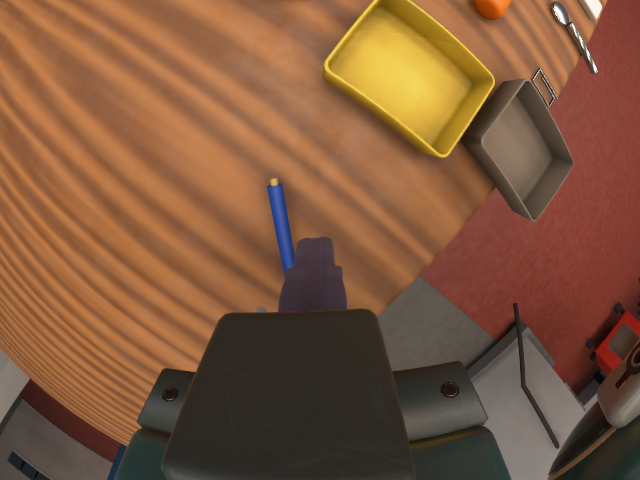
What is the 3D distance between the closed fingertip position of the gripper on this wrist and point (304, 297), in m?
0.064

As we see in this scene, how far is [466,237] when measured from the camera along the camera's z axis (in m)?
1.163

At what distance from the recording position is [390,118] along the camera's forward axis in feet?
0.708

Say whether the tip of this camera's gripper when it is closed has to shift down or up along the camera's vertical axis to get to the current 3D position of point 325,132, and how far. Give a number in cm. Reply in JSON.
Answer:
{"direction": "up", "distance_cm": 11.3}

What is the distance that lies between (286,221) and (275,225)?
1.2 cm

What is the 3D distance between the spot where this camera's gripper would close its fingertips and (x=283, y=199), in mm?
115

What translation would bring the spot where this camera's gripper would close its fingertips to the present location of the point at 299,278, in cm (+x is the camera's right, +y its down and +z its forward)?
(-0.7, 1.1, -4.8)

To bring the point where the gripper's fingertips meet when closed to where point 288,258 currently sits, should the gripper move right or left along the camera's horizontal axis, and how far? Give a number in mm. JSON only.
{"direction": "left", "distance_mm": 31}

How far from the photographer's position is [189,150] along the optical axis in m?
0.252

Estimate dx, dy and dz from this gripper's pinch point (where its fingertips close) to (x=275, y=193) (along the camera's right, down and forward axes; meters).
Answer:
(-0.041, -0.052, 0.092)

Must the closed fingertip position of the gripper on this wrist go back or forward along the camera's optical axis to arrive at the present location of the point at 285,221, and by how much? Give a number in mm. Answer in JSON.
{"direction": "forward", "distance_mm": 107}

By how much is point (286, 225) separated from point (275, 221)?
1.2cm

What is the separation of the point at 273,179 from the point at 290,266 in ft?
0.316

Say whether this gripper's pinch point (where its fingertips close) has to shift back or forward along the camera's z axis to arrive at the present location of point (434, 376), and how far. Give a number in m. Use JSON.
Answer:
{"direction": "back", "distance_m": 0.113}

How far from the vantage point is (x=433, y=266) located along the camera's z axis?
3.981ft

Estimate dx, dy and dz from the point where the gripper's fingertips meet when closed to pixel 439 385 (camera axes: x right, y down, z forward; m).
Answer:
(0.031, 0.028, -0.116)

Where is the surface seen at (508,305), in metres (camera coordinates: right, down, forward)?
(1.182, 0.411, 1.371)

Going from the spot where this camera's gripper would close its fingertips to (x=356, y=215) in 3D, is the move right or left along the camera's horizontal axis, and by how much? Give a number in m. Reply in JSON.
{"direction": "right", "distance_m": 0.042}

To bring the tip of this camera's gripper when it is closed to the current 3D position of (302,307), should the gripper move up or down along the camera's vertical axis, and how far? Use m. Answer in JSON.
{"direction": "down", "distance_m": 0.020}

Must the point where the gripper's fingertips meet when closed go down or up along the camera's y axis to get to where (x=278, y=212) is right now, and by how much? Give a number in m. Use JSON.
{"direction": "up", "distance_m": 0.034}
